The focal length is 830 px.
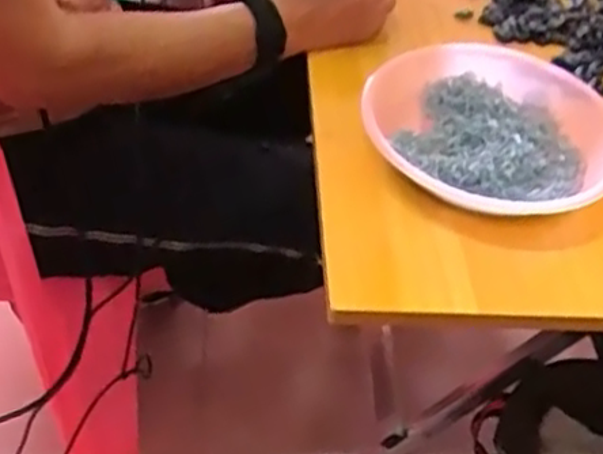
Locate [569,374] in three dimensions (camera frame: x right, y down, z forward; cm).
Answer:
(26.9, 14.8, 83.0)

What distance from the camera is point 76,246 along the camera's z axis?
700 mm

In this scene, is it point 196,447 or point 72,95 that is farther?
point 196,447

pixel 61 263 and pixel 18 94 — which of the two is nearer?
pixel 18 94

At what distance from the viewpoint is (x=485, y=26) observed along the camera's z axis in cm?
76.0

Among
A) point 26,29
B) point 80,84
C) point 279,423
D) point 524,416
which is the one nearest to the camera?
point 26,29

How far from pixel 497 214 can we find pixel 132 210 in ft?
1.217

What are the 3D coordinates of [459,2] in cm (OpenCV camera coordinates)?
(15.0, -21.3, 79.6)

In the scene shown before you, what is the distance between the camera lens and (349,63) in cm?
69.7

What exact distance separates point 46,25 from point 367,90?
22.8cm

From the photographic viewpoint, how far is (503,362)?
0.851 meters

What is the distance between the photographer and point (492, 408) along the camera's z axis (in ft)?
2.808

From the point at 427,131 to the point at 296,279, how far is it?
0.226m

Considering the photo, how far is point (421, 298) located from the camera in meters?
0.517

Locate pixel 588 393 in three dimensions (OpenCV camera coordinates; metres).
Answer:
(0.291, 0.169, 0.838)

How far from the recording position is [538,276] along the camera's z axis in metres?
0.552

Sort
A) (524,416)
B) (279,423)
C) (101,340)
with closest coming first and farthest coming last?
(101,340), (524,416), (279,423)

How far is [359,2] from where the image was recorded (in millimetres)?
689

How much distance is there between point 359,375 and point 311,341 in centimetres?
8.4

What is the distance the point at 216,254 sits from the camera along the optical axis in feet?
2.424

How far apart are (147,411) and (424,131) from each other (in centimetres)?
76.0

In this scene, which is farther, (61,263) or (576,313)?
(61,263)

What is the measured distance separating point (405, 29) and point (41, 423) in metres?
0.499
